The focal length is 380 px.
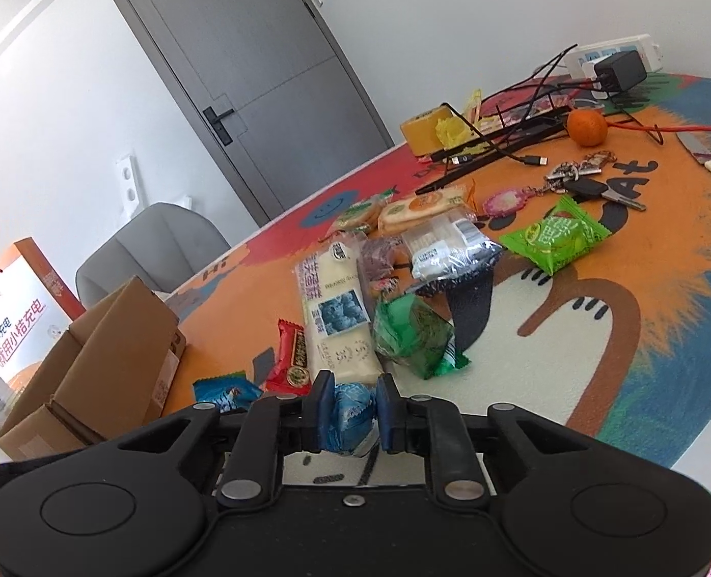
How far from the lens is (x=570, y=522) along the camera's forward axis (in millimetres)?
43

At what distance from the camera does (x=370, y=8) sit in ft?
3.805

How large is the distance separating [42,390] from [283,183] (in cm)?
180.6

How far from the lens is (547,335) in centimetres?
18.1

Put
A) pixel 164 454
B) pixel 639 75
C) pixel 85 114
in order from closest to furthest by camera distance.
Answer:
1. pixel 164 454
2. pixel 639 75
3. pixel 85 114

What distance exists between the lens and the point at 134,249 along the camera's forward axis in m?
0.996

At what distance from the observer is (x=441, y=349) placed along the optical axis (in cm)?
19.2

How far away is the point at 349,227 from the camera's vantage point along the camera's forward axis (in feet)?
1.234

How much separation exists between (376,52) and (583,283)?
158.4 cm

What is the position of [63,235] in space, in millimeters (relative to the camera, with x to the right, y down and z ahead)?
(-1681, -306, 1703)

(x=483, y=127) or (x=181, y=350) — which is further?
(x=483, y=127)

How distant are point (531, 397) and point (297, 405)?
4.52 inches

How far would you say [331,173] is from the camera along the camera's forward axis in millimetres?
2027

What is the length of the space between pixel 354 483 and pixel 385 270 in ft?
0.528

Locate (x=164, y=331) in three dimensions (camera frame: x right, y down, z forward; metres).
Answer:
(-0.198, 0.045, 0.358)

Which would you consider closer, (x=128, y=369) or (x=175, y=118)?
(x=128, y=369)

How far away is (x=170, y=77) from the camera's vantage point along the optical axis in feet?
5.200

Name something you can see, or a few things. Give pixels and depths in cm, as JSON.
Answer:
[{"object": "small blue packet", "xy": [351, 419], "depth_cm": 11.7}]
